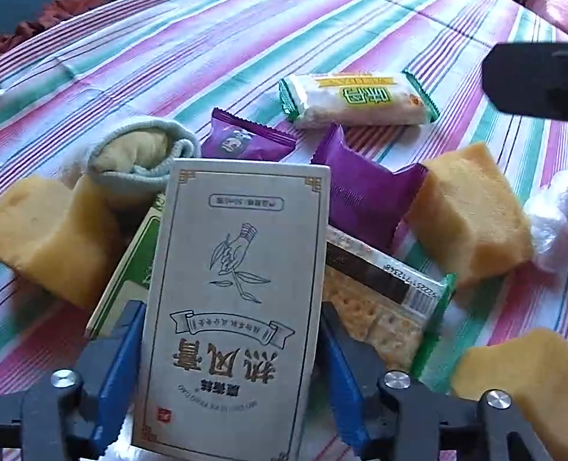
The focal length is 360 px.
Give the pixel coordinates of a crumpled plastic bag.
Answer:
(561, 218)

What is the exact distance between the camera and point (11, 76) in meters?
0.251

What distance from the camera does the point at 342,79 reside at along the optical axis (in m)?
0.238

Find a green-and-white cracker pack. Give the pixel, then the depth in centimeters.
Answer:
(355, 98), 22.8 centimeters

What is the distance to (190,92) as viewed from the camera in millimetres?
259

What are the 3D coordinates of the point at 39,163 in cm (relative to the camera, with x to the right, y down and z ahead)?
(-17.7, -4.8, 21.8)

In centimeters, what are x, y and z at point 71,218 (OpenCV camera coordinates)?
(-9.1, -0.4, 13.7)

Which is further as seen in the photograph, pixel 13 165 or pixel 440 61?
pixel 440 61

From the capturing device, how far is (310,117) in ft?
0.736

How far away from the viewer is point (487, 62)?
7.9cm

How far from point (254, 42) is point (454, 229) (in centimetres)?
24.4

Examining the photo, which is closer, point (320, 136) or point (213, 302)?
point (213, 302)

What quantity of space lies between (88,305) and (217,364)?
0.282 feet

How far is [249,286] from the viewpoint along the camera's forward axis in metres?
0.100

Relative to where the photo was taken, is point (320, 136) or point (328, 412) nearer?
point (328, 412)

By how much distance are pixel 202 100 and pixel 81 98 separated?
111 millimetres

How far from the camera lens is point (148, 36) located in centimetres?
30.8

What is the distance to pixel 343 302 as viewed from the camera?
151mm

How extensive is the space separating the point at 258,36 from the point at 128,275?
0.267 m
